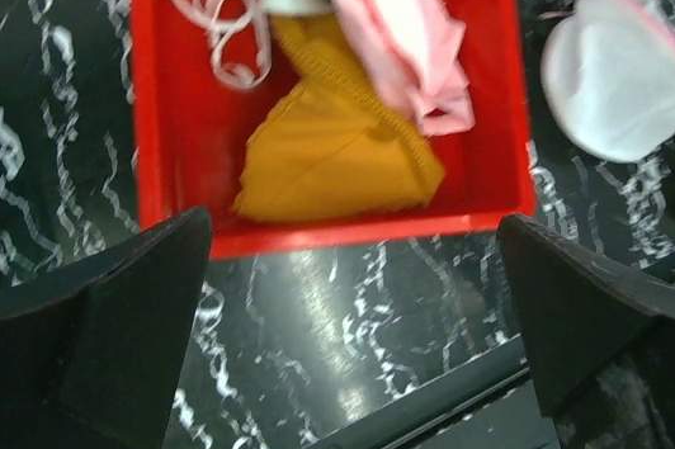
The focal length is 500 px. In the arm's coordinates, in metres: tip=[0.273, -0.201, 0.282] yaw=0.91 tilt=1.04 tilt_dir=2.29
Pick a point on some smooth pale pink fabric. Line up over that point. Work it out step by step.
Smooth pale pink fabric: at (404, 34)
Where the gripper would land: (266, 227)
Gap right in the image ~ 0.080 m
Gap up in the image ~ 0.130 m
Image right, in the arm's axes = (cos(yaw), sin(yaw)) = (cos(0.91), sin(0.91)) = (0.614, 0.790)
Image up, in the arm's axes = (-sin(yaw), cos(yaw)) = (-0.790, 0.614)
Move = gap right * image right + gap up * image up = 0.080 * (0.614, 0.790) + 0.130 * (-0.790, 0.614) = (-0.054, 0.143) m
Goal = tip + move = (0.273, -0.201) + (-0.054, 0.143) = (0.219, -0.058) m
Distance to move = sqrt((-0.054)**2 + 0.143**2) = 0.153 m
Lined up before the move (within 0.02 m)? 0.153 >= 0.02, so no
